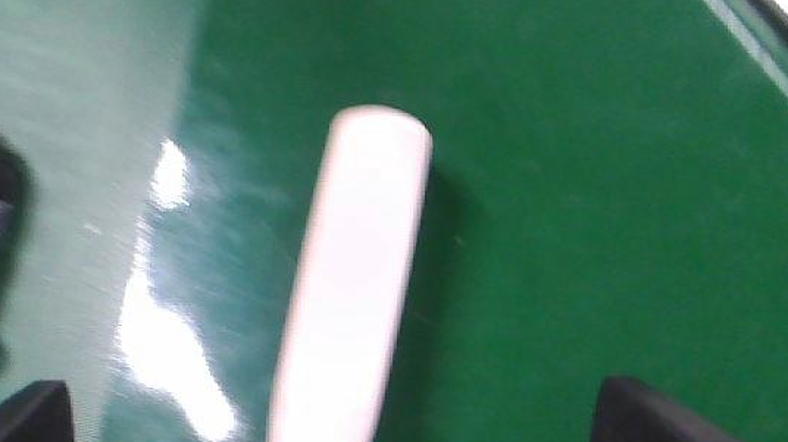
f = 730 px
Prompt: How far across, left or right, is the long handle from the jaws (millimetres)?
Response: Right by 9 mm.

Prompt: Going 400 mm along the direction the fingers point: short of the long handle still? (yes/no)
Response: No.

